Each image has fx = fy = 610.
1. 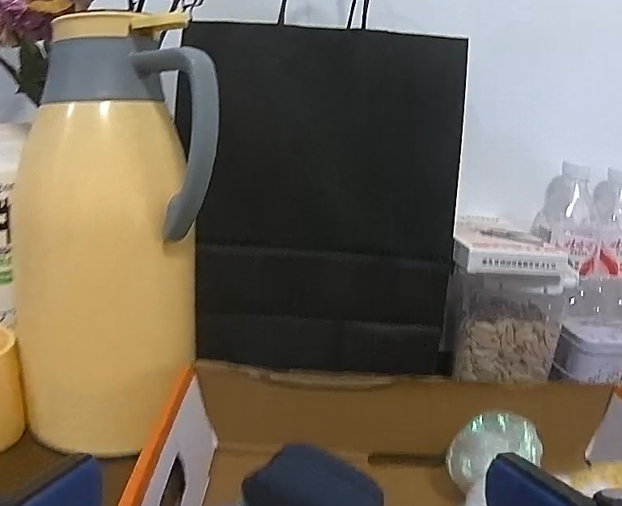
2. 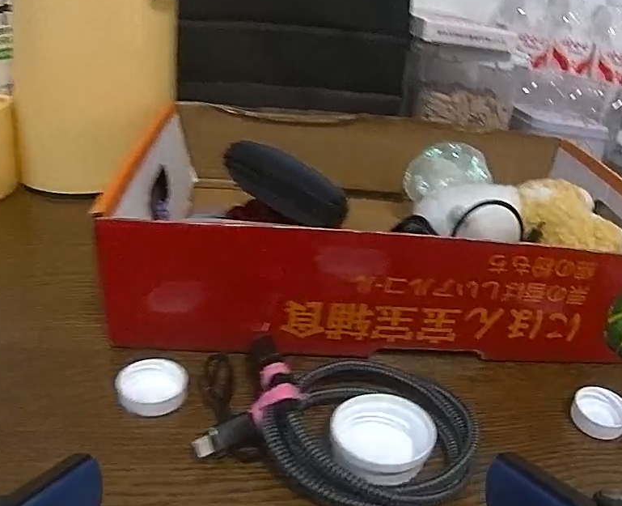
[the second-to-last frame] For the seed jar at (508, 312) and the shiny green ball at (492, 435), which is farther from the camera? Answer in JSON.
{"value": "seed jar"}
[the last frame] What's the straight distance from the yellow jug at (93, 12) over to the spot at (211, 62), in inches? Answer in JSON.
{"value_in": 7.2}
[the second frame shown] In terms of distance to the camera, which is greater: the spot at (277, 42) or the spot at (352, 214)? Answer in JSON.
{"value": "spot at (277, 42)"}
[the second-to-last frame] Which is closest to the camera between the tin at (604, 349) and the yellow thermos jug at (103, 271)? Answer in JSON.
{"value": "yellow thermos jug"}
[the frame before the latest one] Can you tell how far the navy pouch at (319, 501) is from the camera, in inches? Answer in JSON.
{"value_in": 9.9}
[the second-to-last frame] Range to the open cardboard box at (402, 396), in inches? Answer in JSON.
{"value_in": 16.5}
